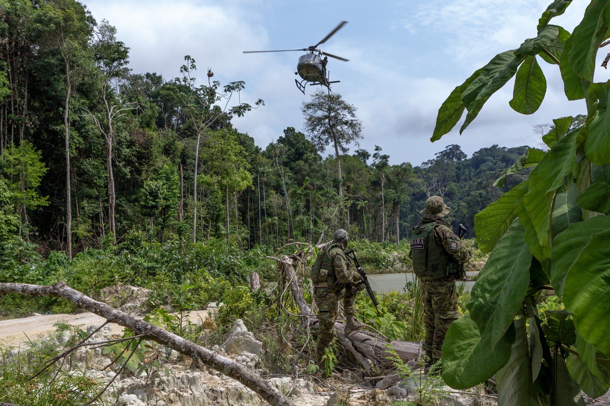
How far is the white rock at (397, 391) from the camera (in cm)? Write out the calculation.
Edge pixels: (388, 389), (407, 396)
Physical span ≈ 17.3 cm
Span in pixels = sqrt((407 - 388)^2 + (396 - 389)^2) = 20 px
Focal length ≈ 400 px
Distance = focal length * physical span / span in pixels = 400 * 17.3 / 20 = 346.0 cm
